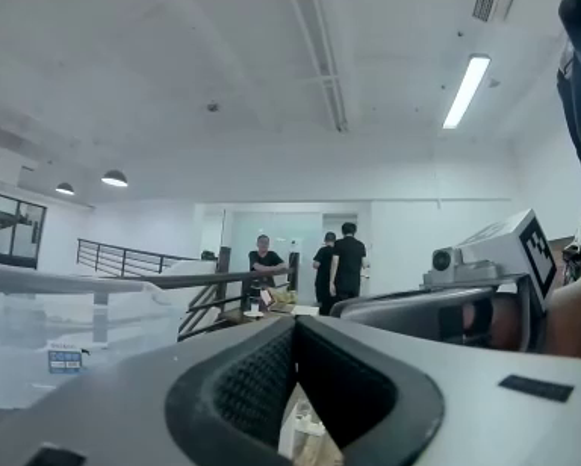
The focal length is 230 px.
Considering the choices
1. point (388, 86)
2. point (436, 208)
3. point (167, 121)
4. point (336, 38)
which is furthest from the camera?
point (167, 121)

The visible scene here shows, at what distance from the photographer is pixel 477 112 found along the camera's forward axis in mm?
2458

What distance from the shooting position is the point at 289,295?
232.5 centimetres

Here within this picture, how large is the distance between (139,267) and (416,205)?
6.028 meters

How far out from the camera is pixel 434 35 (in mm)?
1580

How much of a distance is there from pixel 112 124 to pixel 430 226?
616.5cm

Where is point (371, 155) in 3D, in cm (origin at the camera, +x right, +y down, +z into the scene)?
(131.2, -123.0, 340.5)

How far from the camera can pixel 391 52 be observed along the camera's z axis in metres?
1.949

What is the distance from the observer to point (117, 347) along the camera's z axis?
1.593 feet

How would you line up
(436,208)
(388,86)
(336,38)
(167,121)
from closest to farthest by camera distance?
(336,38), (388,86), (436,208), (167,121)

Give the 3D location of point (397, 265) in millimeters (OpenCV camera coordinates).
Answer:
(1574, 510, 3242)

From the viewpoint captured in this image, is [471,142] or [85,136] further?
[85,136]

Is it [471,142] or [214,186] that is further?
[214,186]

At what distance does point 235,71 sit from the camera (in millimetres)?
2499

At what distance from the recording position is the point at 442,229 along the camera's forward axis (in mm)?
3059

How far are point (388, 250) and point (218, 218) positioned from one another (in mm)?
4333

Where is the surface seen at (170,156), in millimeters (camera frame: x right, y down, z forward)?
(-2700, -1649, 4540)

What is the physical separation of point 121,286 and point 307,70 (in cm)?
302.5

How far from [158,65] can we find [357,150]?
3294 millimetres

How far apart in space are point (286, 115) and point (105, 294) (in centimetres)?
370.0

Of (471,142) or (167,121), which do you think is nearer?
(471,142)

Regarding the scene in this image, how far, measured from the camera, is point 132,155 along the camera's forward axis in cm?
489.8

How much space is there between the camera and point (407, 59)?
2.003 metres
